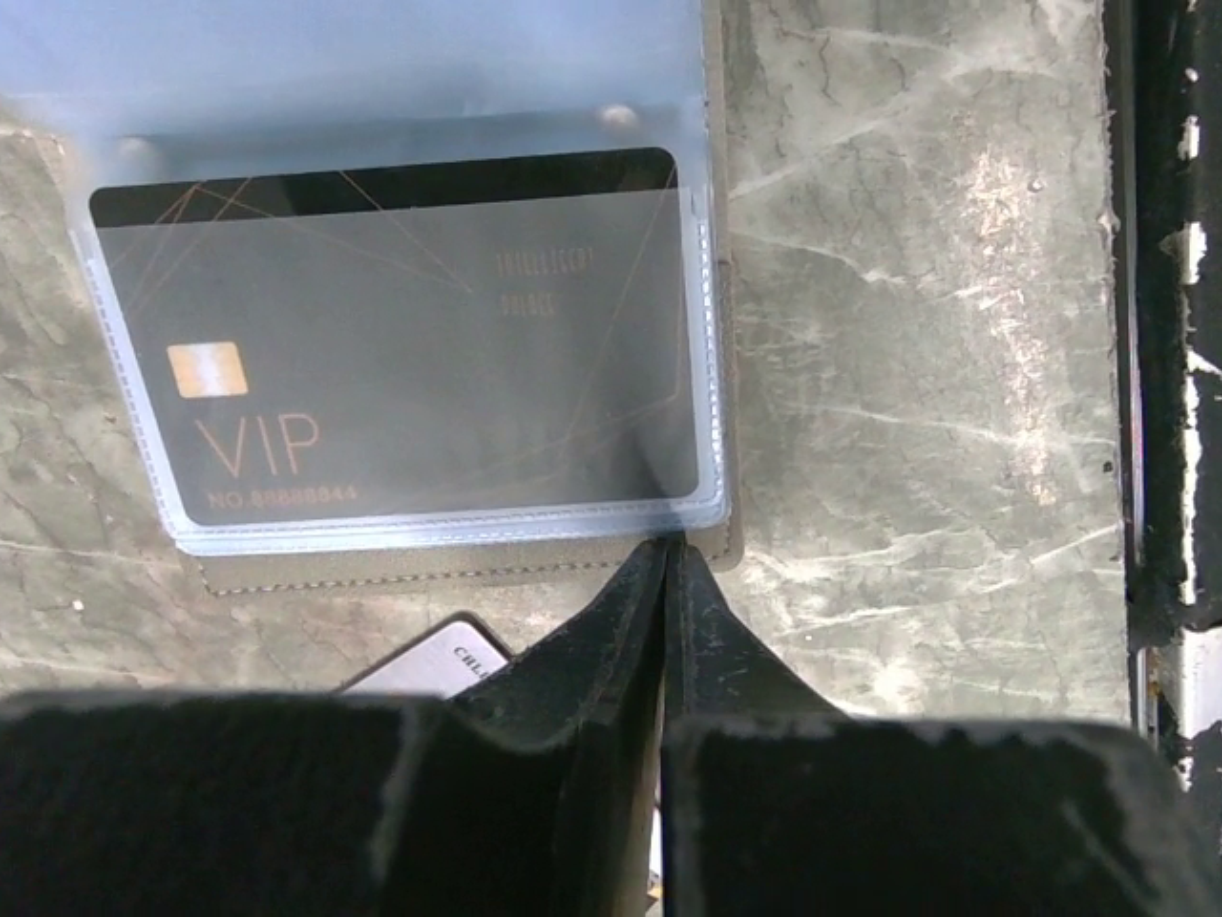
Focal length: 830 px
### Please tell me the depth of the black VIP card as seen from the camera. Measure in millimeters. A rough figure will do. Write numbers in words.
one hundred twenty-five millimetres

### How long is the black VIP card in actual size? Measure in millimeters. A rough figure will do. Write numbers in words.
eighty-five millimetres

### The black VIP card: how wide? Measure in millimeters. A rough figure will do. Write numbers in words.
fifty-three millimetres

